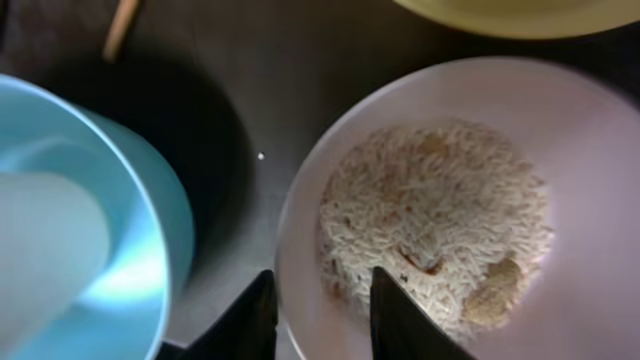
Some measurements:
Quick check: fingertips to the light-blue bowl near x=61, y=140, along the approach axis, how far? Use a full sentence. In the pointing direction, the distance still to close between the jaws and the light-blue bowl near x=61, y=140 is 0.055 metres.
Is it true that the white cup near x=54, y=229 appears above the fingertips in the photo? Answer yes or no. Yes.
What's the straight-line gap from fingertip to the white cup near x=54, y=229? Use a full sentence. The Euclidean distance from the gripper fingertips to the white cup near x=54, y=229 is 0.096 metres.
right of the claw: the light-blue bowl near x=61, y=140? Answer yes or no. No
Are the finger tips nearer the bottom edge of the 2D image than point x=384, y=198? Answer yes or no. Yes.
